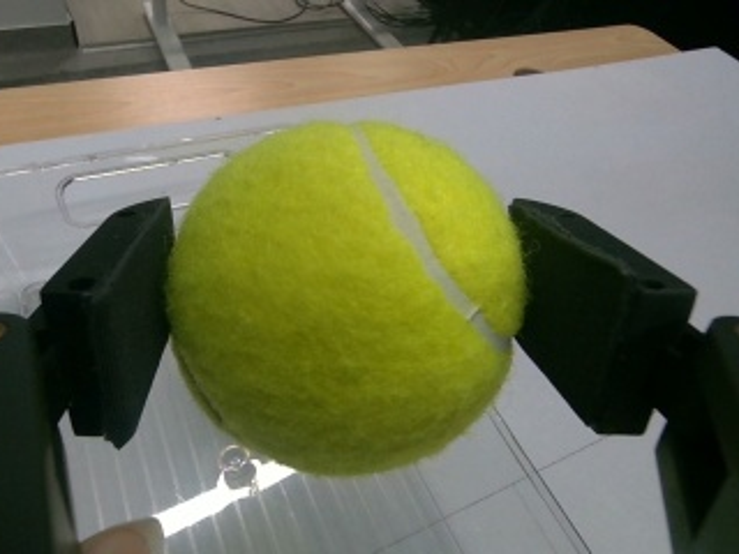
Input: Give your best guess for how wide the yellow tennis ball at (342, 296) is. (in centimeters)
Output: 6.7 cm
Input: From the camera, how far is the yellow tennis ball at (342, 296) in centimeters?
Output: 7.8 cm
